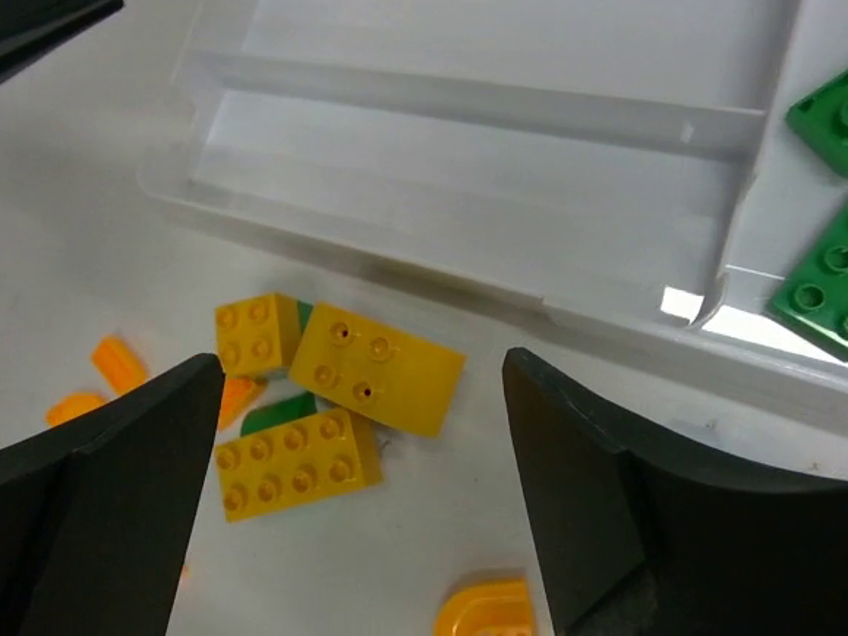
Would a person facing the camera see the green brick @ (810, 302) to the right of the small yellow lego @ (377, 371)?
No.
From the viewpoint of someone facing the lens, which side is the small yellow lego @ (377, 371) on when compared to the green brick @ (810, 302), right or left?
Right.
